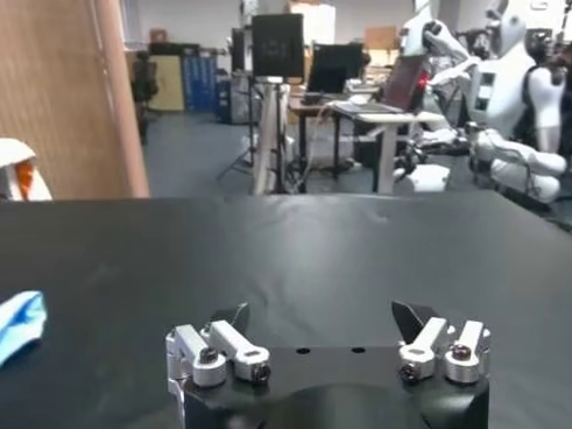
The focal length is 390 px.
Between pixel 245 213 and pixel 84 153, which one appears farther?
pixel 84 153

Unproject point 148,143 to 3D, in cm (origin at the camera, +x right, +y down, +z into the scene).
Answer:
(-168.4, -86.3, 480.2)

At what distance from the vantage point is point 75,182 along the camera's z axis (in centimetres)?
190.5

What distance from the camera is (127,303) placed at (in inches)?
15.14

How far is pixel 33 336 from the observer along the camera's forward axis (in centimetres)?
33.2

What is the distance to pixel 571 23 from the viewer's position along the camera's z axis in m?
2.077

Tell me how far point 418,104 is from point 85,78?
59.20 inches

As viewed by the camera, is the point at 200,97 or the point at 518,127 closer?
the point at 518,127

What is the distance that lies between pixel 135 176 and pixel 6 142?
518 millimetres

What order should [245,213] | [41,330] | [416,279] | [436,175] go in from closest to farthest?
[41,330], [416,279], [245,213], [436,175]

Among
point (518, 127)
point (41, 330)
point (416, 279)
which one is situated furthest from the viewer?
point (518, 127)

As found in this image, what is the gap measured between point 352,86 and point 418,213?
9.366 ft

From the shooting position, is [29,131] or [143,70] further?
[143,70]

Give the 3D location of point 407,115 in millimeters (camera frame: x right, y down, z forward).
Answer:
(498, -403, 1555)

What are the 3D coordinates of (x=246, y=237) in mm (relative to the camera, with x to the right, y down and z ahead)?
(-53, 31, 519)

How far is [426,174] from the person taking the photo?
284.1 cm

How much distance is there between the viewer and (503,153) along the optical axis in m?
1.420

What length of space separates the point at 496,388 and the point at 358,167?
12.027 feet

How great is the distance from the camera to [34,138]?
5.766ft

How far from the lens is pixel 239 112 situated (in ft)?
19.230

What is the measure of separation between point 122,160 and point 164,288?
5.787 ft

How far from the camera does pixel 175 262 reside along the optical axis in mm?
459

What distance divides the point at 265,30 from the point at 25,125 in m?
1.264
